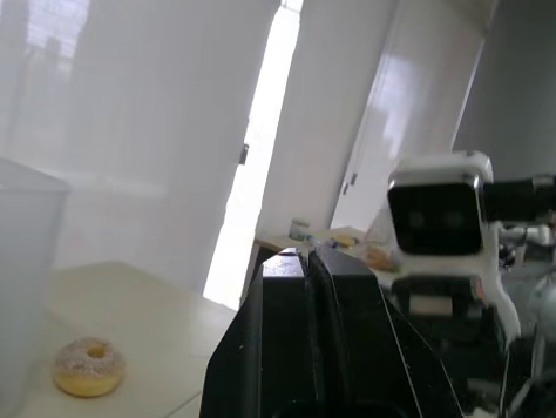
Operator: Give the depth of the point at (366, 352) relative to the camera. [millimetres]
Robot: 62
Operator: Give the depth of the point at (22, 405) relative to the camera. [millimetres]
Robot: 424
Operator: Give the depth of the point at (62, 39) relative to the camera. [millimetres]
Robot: 818
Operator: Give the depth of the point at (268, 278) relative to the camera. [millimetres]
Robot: 76
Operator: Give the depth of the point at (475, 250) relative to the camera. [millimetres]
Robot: 222
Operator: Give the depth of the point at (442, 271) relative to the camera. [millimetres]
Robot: 233
